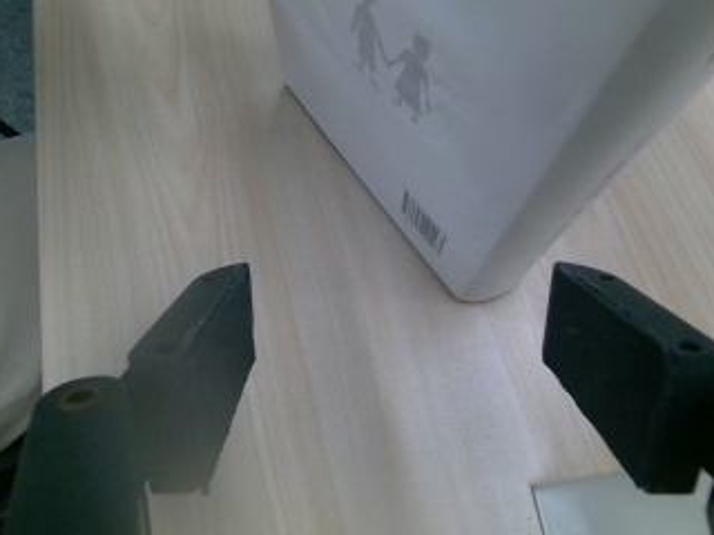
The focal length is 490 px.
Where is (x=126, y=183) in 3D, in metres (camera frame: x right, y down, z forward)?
(-0.113, -0.041, 0.237)

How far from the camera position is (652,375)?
71 millimetres

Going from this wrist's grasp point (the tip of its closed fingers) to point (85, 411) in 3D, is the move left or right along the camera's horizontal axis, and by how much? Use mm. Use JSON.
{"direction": "left", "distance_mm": 43}

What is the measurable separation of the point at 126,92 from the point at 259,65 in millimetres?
72

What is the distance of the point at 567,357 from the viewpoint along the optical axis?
94 mm

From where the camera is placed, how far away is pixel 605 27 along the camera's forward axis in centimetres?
8.8

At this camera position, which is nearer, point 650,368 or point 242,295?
point 650,368

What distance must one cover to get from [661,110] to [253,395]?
17.0 cm

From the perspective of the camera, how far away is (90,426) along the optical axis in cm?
5.8

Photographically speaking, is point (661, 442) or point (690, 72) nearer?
point (661, 442)

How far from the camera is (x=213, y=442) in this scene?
0.259ft

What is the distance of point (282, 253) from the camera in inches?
8.84

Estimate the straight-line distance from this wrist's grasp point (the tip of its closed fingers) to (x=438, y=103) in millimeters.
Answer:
64

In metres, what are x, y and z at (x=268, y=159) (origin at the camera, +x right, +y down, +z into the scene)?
(-0.044, -0.054, 0.243)

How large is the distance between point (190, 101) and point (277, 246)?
3.85 inches

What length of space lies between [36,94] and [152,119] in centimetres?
6.6

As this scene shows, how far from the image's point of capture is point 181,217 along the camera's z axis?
0.756ft

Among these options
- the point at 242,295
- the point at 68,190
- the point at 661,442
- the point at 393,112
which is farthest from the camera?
the point at 68,190

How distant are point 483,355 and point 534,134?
0.116 m

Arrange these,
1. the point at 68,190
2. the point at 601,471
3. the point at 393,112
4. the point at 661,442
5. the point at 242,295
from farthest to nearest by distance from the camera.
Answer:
the point at 68,190
the point at 601,471
the point at 393,112
the point at 242,295
the point at 661,442

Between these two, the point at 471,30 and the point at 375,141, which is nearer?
the point at 471,30

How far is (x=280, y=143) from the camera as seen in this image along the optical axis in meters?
0.247

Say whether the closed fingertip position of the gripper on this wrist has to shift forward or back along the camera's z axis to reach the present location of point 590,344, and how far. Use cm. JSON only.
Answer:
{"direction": "back", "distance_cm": 2.6}

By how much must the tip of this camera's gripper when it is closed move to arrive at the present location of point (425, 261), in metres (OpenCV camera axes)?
(0.023, -0.009, 0.111)

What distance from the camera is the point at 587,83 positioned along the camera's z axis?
9.7 centimetres

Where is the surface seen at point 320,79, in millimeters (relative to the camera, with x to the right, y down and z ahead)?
(-16, -82, 210)

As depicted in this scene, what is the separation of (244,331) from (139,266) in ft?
0.486
